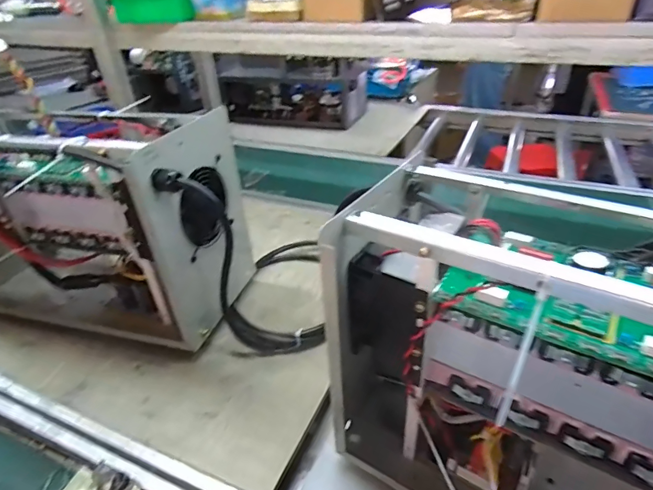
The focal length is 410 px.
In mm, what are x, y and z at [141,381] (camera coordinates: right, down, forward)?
(-261, 193, 597)

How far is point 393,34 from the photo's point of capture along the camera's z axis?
0.740m

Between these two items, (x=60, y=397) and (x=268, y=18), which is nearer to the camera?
(x=60, y=397)

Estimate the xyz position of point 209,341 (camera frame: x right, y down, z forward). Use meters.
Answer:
(-0.182, 0.150, 0.656)

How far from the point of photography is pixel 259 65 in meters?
1.565

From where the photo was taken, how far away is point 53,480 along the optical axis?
0.473 meters

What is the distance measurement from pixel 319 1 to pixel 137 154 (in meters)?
0.608

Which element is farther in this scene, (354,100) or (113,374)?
(354,100)

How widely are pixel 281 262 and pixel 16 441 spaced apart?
1.533 feet

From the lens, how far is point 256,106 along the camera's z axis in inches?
66.17

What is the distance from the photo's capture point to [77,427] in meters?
0.541

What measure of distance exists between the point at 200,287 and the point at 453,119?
1386 mm

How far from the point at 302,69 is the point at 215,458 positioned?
1.426m

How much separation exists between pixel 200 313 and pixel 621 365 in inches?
19.97

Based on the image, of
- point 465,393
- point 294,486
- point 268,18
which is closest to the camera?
point 465,393

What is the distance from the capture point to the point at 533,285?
0.267 metres

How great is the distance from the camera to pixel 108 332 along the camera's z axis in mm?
664

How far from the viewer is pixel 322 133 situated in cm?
155.3

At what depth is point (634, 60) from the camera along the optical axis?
0.630m

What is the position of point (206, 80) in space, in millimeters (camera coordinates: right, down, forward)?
(-393, -542, 1362)

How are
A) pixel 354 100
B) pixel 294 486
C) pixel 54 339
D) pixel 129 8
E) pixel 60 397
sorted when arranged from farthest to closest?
pixel 354 100 > pixel 129 8 > pixel 54 339 > pixel 60 397 > pixel 294 486

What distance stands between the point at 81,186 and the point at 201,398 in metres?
0.322

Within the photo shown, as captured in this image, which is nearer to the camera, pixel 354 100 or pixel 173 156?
pixel 173 156
